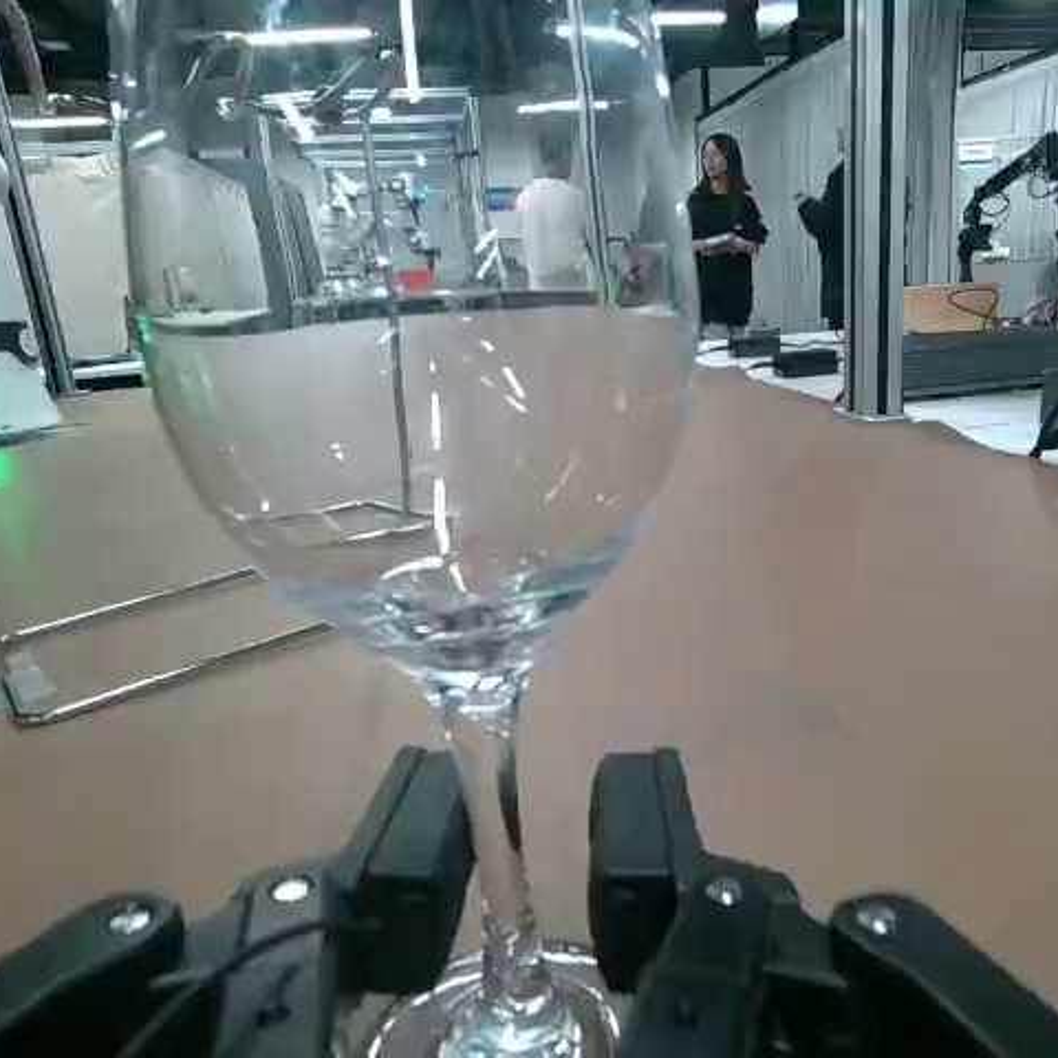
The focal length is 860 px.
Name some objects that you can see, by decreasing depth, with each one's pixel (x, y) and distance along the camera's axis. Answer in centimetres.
1. white curtain: [785, 128]; 488.5 cm
2. clear wine glass: [413, 285]; 10.0 cm

